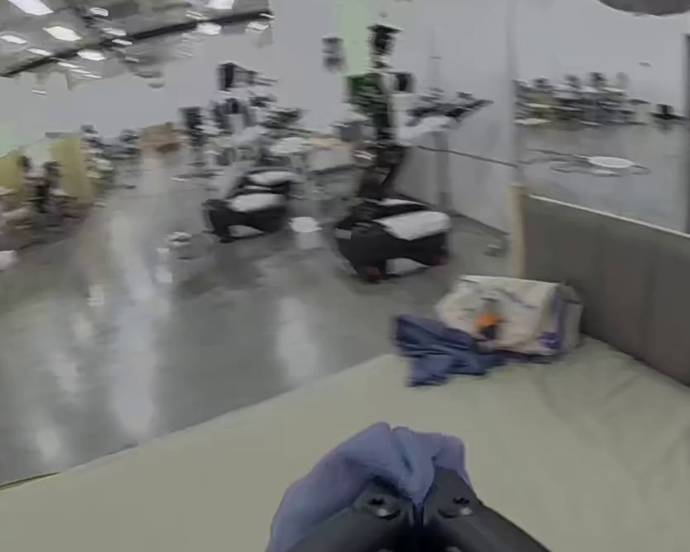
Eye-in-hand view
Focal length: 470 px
Estimate how far from the lens the spot at pixel [495, 388] is. -> 1.078 m.
What distance separates the spot at pixel [269, 427] from the camera? -> 1.101 m.
Give me the range from the camera to the spot at pixel [461, 394]. -> 1.087 m.
